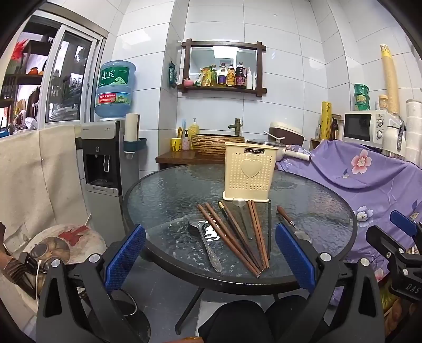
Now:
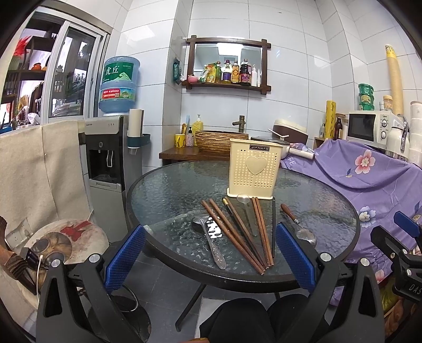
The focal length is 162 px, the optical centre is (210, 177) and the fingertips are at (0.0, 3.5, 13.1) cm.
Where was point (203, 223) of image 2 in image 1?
[199, 226]
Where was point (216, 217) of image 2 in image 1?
[212, 221]
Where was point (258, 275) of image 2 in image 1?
[254, 277]
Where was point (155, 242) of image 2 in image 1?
[152, 246]
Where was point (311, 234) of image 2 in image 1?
[306, 236]
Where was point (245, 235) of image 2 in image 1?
[241, 238]
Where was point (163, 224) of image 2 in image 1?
[159, 228]
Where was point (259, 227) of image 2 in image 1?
[255, 230]
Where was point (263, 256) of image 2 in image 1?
[259, 259]
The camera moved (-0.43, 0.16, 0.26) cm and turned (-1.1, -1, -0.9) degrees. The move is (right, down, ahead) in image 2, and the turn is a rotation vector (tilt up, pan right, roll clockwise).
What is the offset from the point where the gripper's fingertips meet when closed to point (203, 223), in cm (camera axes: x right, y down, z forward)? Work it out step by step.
In image 1: (199, 226)
Lens distortion: small
With the camera's turn undone = (199, 226) rotated by (1.1, 1, 0.9) degrees = (201, 222)
Parallax in x = 201 − 203 = -2 px, too small to triangulate
Estimated depth ≈ 32.3 cm
Right of the camera ≈ -1.6 cm
Down from the camera ≈ 9.4 cm
From the fingertips = (right, down, depth) − fingertips = (-1.6, 9.4, 32.3) − (0.0, 3.5, 13.1) = (-1.6, 5.9, 19.2) cm
Is that point where the fingertips would close? no
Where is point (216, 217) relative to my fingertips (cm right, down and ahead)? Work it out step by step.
In image 1: (212, 221)
Lens distortion: small
With the camera's turn undone = (212, 221) rotated by (1.1, 1, 0.9) degrees = (214, 218)
Parallax in x = 214 − 216 = -2 px, too small to triangulate
Estimated depth ≈ 33.5 cm
Right of the camera = (x − centre x) × depth / focal length = (216 − 210) × 33.5 / 162 = 1.2 cm
Down from the camera = (y − centre y) × depth / focal length = (217 − 177) × 33.5 / 162 = 8.3 cm
From the fingertips = (right, down, depth) − fingertips = (1.2, 8.3, 33.5) − (0.0, 3.5, 13.1) = (1.2, 4.8, 20.4) cm
Is that point where the fingertips would close? no
